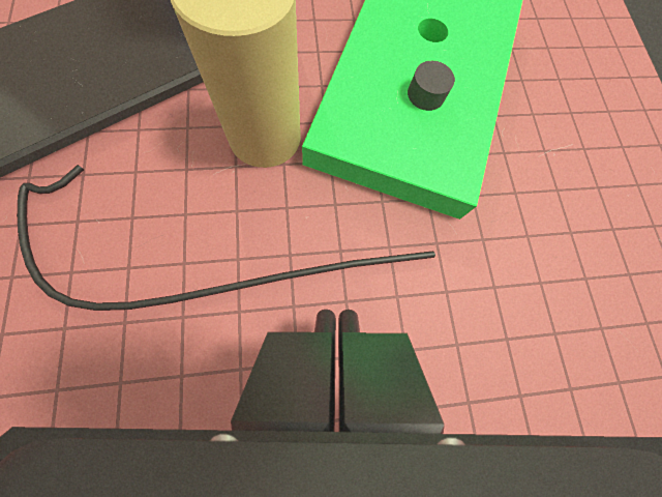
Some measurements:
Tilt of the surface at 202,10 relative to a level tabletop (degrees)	0
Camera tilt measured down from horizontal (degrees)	74
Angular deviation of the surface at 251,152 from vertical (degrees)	0
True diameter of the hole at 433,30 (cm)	1.7
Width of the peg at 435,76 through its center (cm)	1.9
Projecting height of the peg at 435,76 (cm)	1.1
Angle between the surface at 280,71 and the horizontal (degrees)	90
